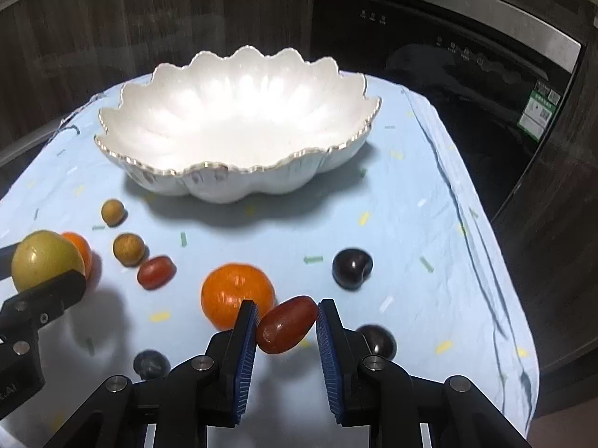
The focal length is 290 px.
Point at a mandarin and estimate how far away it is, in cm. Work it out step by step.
Position in the image: (234, 282)
Opposite edges: (201, 305), (270, 282)
Size in the image = sqrt((270 - 201)**2 + (305 - 282)**2) = 73 px
Actual size ~ 4.3 cm
Distance = focal length * actual size / size in the image = 290 * 4.3 / 73 = 17.1 cm
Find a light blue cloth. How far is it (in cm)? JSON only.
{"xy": [404, 201], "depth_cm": 25.3}
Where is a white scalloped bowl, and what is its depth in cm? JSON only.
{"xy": [215, 129], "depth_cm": 32.2}
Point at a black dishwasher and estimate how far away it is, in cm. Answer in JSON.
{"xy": [496, 95], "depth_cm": 32.3}
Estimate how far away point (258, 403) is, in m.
0.147
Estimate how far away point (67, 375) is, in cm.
14.2
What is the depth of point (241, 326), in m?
0.093
